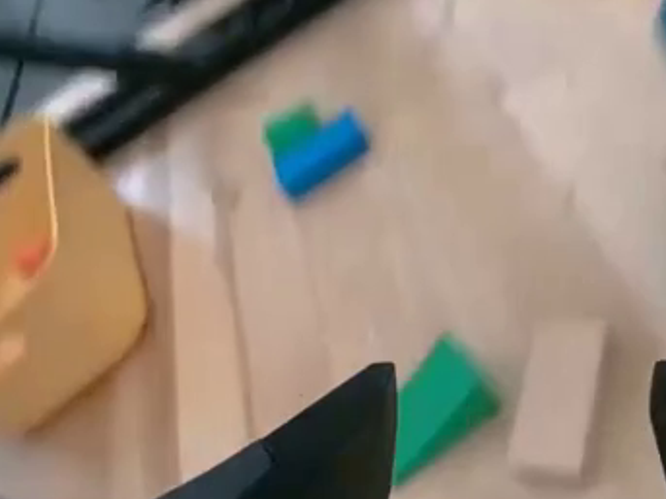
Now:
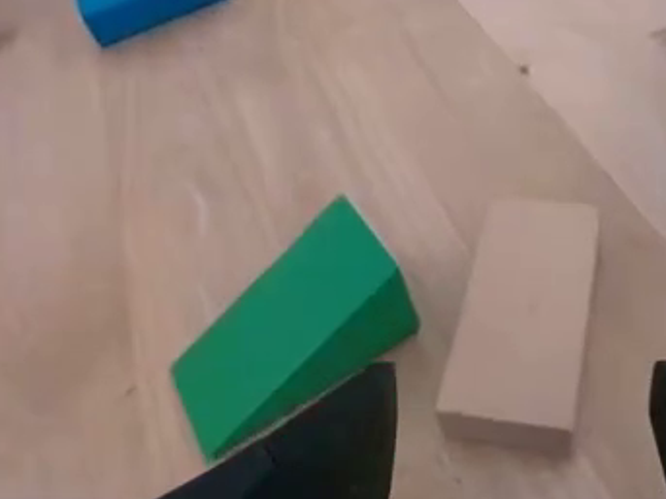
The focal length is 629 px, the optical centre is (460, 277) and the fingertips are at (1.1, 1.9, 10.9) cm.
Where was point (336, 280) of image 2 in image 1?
[446, 389]
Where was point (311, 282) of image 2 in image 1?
[432, 389]
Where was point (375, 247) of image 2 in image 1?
[465, 368]
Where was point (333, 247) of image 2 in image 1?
[442, 368]
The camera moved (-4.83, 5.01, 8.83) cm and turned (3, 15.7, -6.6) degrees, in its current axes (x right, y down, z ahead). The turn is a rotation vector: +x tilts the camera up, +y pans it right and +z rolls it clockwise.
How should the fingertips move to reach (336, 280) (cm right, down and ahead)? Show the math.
Same point in image 1: (446, 389)
Lens distortion: small
With the camera's turn undone = (446, 389) rotated by (-3, -15.7, 6.6) degrees = (251, 417)
Shift in y = 417 - 280 = 137 px
Pixels from centre = 417 - 277 = 140 px
Depth = (focal length * move down - pixels from centre * move ahead) / shift = (629 * 5.01 - 140 * 8.83) / 137 = (3151.29 - 1236.2) / 137 = 1915.09 / 137 = 14.0 cm
Right of the camera = (x - centre x) * depth / focal length = (336 - 460) * 14.0 / 629 = -2.8 cm
Down from the camera = (y - centre y) * depth / focal length = (280 - 277) * 14.0 / 629 = 0.1 cm
Offset = (right, down, depth) - fingertips = (-2.8, 0.1, 14.0) - (1.1, 1.9, 10.9) = (-3.9, -1.8, 3.1) cm
Between the fingers? no
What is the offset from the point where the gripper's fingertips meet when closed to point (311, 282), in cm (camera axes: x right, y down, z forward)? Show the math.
Same point in image 1: (432, 389)
Lens distortion: small
With the camera's turn undone = (432, 389) rotated by (-3, -15.7, 6.6) degrees = (236, 416)
Shift in y = 416 - 282 = 134 px
Pixels from centre = 416 - 277 = 139 px
Depth = (focal length * move down - pixels from centre * move ahead) / shift = (629 * 5.01 - 139 * 8.83) / 134 = (3151.29 - 1227.37) / 134 = 1923.92 / 134 = 14.4 cm
Right of the camera = (x - centre x) * depth / focal length = (311 - 460) * 14.4 / 629 = -3.4 cm
Down from the camera = (y - centre y) * depth / focal length = (282 - 277) * 14.4 / 629 = 0.1 cm
Offset = (right, down, depth) - fingertips = (-3.4, 0.1, 14.4) - (1.1, 1.9, 10.9) = (-4.5, -1.8, 3.5) cm
Between the fingers? no
